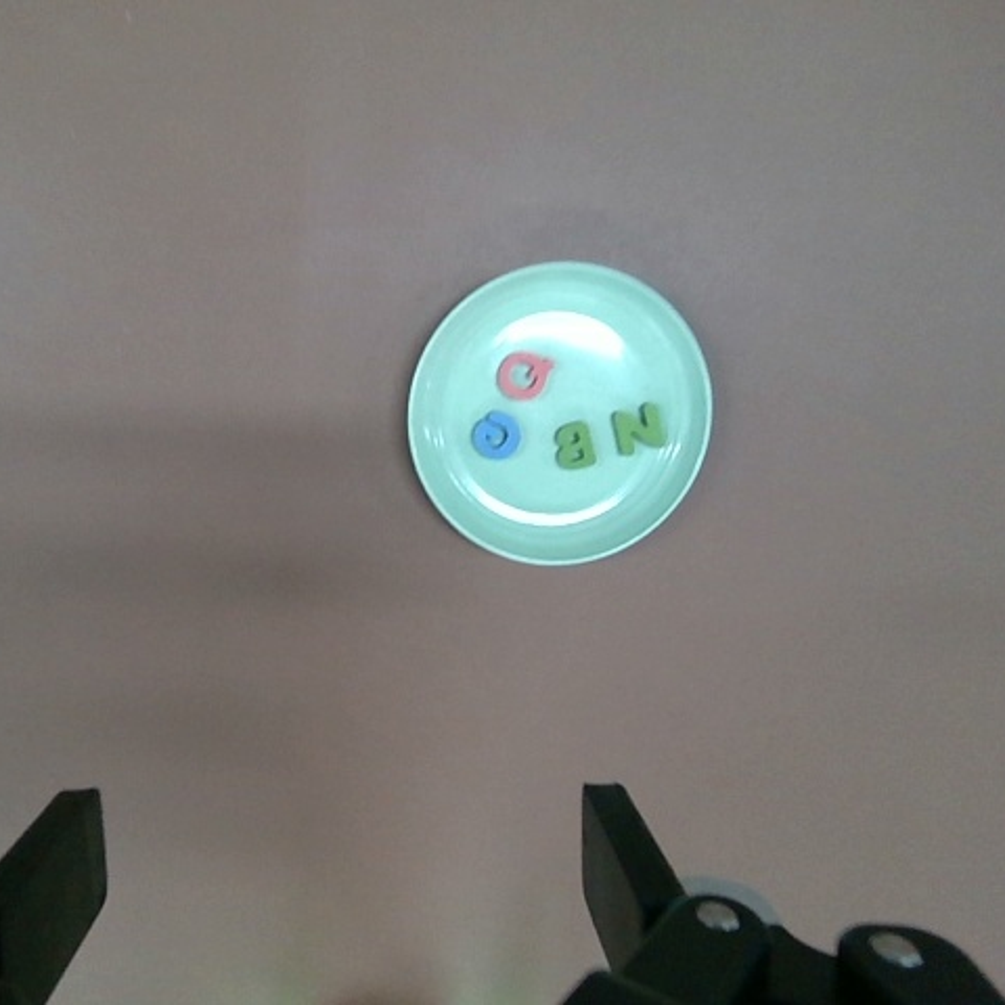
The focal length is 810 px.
Ignore everything else; how wide is the plate near <562, 392>?
20 centimetres
Let me know the depth of the plate near <562, 392>.
55 centimetres
